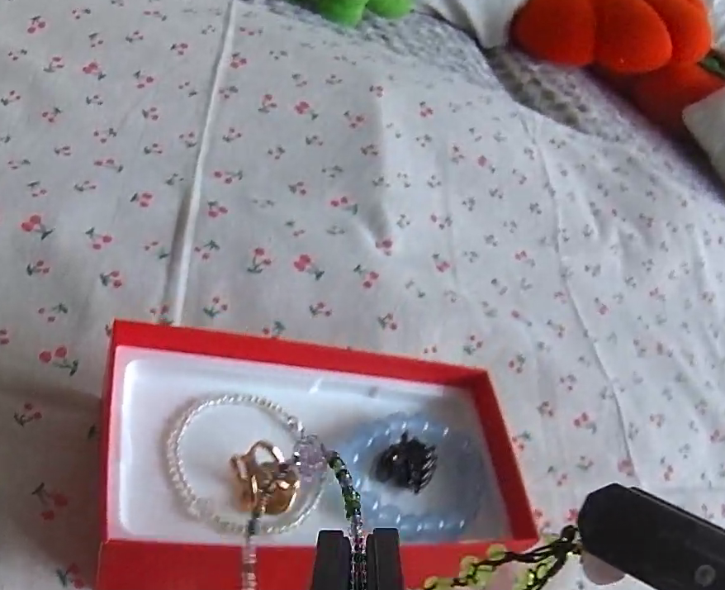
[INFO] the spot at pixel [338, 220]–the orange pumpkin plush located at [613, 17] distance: 0.60 metres
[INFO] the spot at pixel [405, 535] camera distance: 0.25 metres
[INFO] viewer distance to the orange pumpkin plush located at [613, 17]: 0.74 metres
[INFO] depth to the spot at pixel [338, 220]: 0.42 metres
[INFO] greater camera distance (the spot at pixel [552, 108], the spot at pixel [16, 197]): The spot at pixel [552, 108]
